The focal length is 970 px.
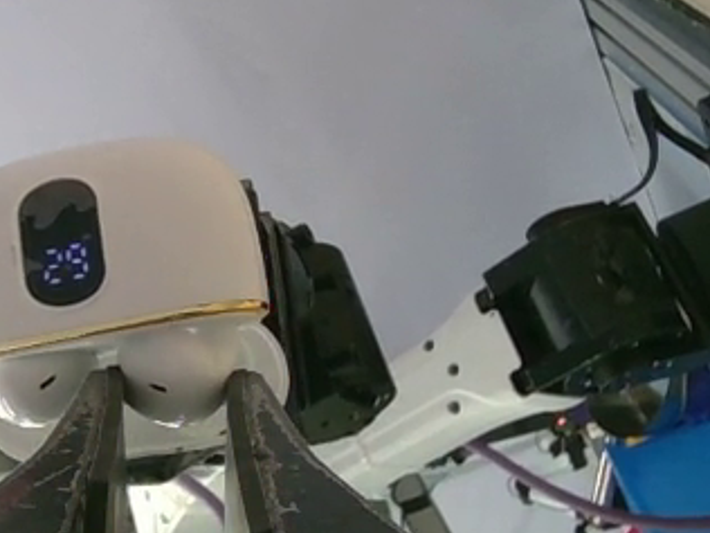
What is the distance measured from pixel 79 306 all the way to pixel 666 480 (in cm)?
82.6

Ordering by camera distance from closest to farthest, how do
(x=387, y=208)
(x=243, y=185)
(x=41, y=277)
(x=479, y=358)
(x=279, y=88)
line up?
(x=41, y=277), (x=243, y=185), (x=479, y=358), (x=279, y=88), (x=387, y=208)

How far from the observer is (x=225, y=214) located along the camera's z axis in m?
0.141

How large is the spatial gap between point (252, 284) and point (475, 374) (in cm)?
37.9

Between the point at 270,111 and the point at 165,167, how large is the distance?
24.84 inches

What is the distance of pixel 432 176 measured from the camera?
32.09 inches

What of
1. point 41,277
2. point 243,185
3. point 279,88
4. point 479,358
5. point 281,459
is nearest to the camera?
point 281,459

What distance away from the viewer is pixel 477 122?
31.33 inches

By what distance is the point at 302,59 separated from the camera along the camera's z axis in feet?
2.444

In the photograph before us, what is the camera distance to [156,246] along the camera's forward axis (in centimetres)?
13.6

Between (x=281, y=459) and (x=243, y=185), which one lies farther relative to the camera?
(x=243, y=185)

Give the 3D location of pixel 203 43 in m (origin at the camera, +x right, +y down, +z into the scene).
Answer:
(-0.116, -0.169, 0.726)

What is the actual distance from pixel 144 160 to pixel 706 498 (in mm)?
810

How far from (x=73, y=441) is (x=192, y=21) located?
65.1 centimetres

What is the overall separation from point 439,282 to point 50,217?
741 mm

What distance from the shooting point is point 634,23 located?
0.656 m

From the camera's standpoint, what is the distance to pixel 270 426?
113 millimetres

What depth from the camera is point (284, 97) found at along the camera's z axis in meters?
0.758

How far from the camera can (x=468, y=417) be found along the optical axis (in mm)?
515

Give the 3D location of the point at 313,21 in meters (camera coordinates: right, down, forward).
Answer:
(-0.033, -0.184, 0.731)

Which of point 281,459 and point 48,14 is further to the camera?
point 48,14

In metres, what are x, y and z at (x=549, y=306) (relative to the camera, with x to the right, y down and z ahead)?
(0.091, 0.019, 0.486)
